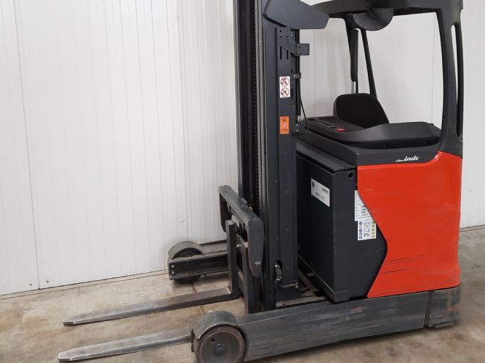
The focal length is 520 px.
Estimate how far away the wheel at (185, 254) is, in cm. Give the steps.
Endpoints: (185, 241), (185, 284)
Real size ≈ 34.0 cm
Apparent size = 284 - 241 = 43 px
Depth = focal length · real size / apparent size = 520 · 34.0 / 43 = 411.2 cm
